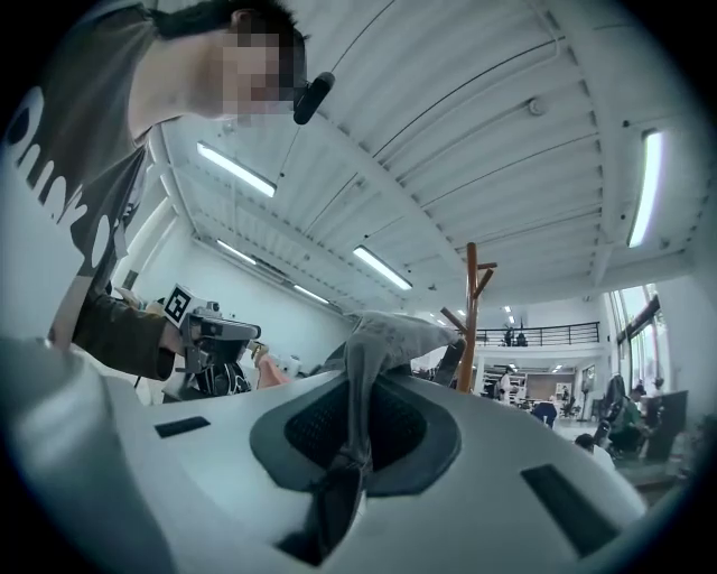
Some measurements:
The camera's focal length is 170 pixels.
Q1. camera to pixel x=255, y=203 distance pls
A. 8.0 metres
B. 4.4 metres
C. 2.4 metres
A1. C

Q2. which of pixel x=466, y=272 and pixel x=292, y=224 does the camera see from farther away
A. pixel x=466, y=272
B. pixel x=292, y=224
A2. B

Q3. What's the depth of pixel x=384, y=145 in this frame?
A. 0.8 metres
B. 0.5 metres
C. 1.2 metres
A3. C

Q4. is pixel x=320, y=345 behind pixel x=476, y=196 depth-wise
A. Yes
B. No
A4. A

